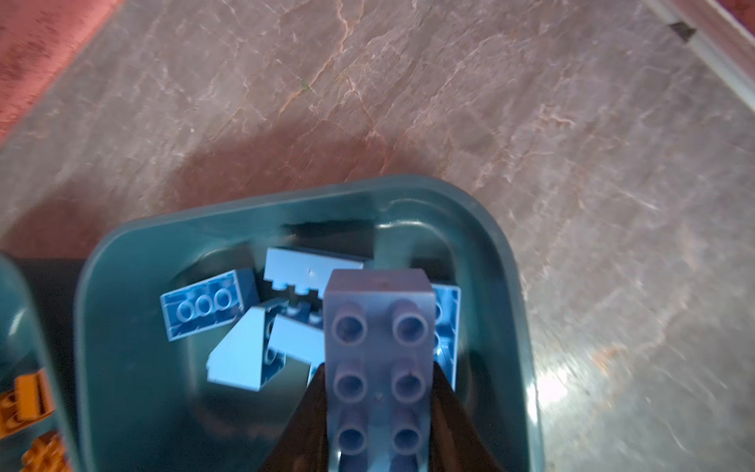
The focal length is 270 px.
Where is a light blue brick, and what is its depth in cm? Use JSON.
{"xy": [205, 305], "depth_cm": 19.0}
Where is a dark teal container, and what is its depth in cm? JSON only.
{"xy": [158, 420], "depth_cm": 18.2}
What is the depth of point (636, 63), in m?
0.160
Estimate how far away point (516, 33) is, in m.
0.174
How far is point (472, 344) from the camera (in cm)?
16.7
